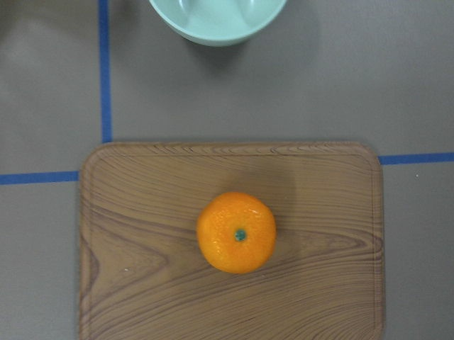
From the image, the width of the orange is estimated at 67 mm.
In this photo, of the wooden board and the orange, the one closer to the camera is the orange.
